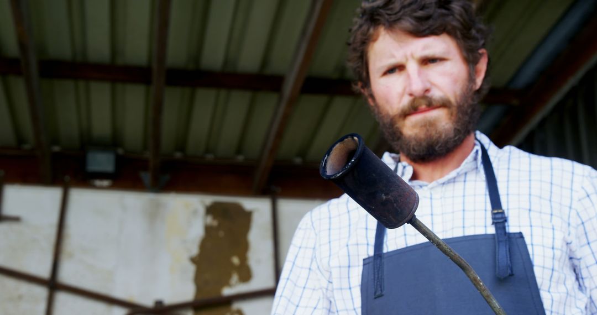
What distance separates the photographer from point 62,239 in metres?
5.34

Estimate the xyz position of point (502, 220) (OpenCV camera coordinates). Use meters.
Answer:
(0.46, 0.14, 1.69)

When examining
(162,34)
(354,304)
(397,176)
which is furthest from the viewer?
(162,34)

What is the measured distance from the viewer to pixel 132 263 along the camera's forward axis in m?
5.34

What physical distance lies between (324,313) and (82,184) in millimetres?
4087

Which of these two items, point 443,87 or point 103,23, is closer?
point 443,87

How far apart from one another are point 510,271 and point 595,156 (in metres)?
3.28

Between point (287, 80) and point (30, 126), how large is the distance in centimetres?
196

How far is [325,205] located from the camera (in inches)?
80.0

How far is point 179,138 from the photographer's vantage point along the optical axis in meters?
5.49

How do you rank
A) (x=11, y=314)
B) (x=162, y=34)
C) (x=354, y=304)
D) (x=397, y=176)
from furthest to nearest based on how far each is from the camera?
(x=11, y=314) → (x=162, y=34) → (x=354, y=304) → (x=397, y=176)

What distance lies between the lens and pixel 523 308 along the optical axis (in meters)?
1.54

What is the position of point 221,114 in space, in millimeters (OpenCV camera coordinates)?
(-534, -297, 5207)

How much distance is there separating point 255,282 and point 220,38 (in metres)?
1.86

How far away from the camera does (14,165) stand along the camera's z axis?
5.50m

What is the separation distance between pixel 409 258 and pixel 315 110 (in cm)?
347

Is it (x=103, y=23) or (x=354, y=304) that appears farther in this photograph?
(x=103, y=23)

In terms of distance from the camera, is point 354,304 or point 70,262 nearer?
point 354,304

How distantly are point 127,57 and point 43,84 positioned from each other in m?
0.61

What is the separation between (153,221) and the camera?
217 inches

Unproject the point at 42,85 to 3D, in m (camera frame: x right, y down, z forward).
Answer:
(-1.65, -0.47, 4.86)

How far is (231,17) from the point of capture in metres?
4.40

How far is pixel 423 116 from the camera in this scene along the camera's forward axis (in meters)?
1.85
